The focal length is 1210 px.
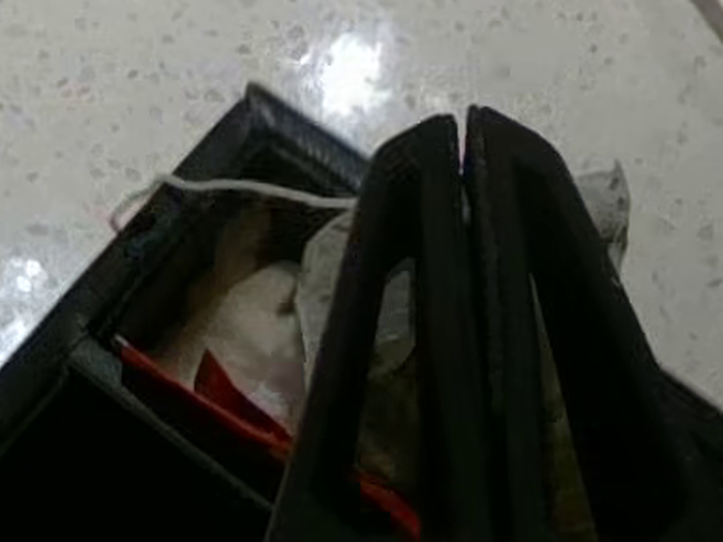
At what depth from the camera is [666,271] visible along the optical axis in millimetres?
262

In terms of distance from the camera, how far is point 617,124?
27.8 cm

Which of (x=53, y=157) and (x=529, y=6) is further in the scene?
(x=529, y=6)

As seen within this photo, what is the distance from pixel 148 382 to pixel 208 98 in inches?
5.28

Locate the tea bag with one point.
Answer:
[606, 200]

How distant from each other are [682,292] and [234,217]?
14.1 cm

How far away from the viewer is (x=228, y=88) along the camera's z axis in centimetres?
26.3

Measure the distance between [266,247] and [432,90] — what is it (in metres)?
0.133

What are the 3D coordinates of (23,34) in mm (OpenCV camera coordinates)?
(-74, -52, 261)

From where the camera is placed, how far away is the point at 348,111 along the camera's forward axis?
10.50 inches

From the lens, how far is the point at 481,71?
10.93 inches

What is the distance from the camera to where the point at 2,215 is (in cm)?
24.1

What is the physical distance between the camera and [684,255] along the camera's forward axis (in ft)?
0.869

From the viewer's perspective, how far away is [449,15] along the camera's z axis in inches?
11.17

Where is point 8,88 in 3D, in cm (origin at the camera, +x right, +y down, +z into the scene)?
(-7.5, -3.9, 25.4)

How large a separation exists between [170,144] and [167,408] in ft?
0.407
